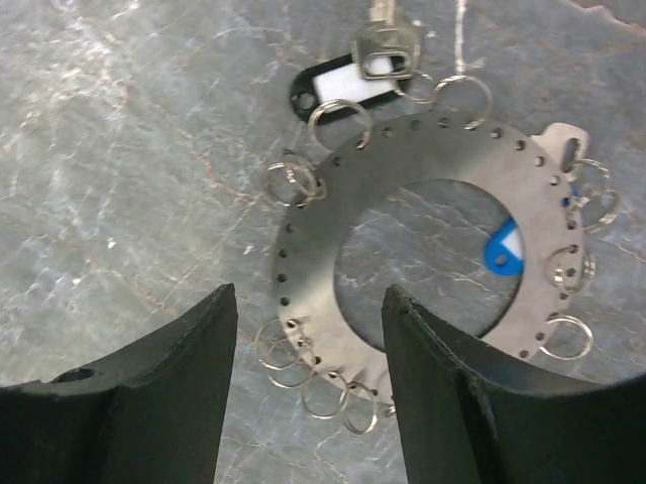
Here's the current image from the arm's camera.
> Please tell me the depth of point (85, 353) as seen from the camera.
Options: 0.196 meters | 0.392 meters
0.196 meters
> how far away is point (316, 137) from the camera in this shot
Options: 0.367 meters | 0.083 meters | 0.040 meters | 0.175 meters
0.175 meters
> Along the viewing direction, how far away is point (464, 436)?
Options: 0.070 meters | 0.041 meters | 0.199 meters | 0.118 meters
0.070 meters
